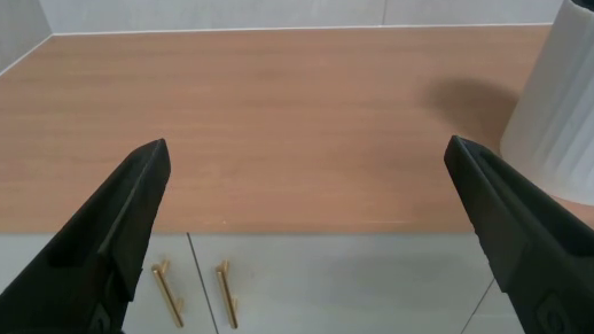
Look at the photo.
How much farther from the camera is the point at (172, 79) than the point at (581, 146), in inches? Roughly is fine. Digits only. 11
Based on this photo, what's the distance between the point at (330, 332) and the point at (256, 193), in inches? Roughly is fine. Digits only. 13
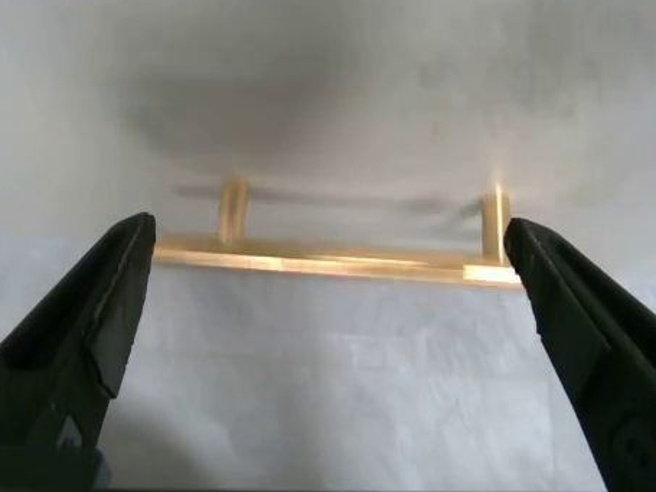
Based on this photo, what's the distance between the point at (379, 384) and the point at (490, 374), in inches? Roughly is fine. Digits only. 6
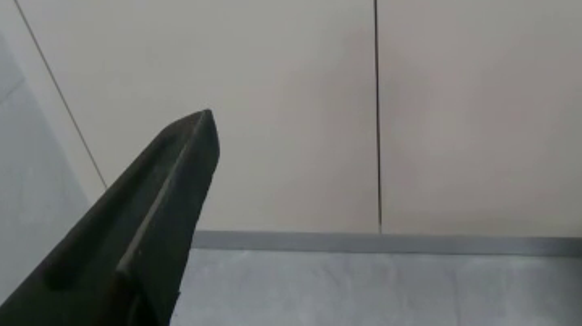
Based on this photo, what's the distance between the cabinet doors at (385, 12) and the point at (272, 199), in inches? Roughly is fine. Digits only. 14
